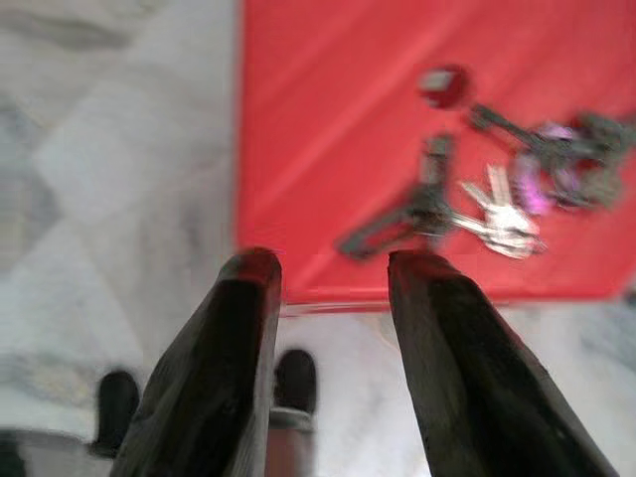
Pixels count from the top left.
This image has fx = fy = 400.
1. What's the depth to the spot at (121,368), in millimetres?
659 mm.
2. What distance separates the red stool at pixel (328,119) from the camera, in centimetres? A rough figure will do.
24 cm.
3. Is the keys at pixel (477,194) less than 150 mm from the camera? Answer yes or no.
No.
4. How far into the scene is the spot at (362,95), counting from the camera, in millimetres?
245 mm.
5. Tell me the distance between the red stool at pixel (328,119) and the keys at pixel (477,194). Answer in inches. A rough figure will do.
4 in.
